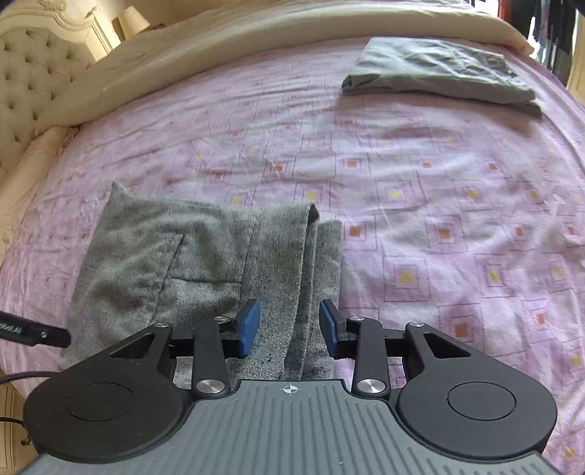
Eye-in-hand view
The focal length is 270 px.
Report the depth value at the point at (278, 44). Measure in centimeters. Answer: approx. 53.0 cm
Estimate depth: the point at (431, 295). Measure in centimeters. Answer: approx. 18.0 cm
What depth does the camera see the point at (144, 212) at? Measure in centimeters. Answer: approx. 26.4 cm
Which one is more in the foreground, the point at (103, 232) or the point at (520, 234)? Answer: the point at (520, 234)
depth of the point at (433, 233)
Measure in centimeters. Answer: approx. 20.9 cm
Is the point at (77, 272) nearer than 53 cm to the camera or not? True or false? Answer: true
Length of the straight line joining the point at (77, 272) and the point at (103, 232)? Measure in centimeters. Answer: approx. 10.8 cm
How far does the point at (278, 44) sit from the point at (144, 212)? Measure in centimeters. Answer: approx. 53.9 cm
